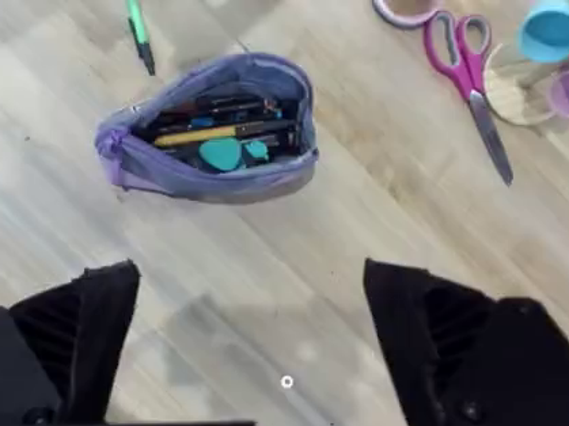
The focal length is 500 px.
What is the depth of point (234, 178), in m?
0.476
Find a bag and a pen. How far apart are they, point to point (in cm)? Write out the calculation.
Bag: pixel (258, 73), depth ≈ 47.3 cm
Pen: pixel (137, 25), depth ≈ 52.4 cm
Gap in the image plane ≈ 14.4 cm
Depth gap = 52.4 − 47.3 = 5.1 cm
Distance = √(gap in the image plane² + depth gap²) = √(14.4² + 5.1²) = 15.3 cm
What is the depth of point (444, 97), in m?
0.564
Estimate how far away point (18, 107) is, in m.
0.514
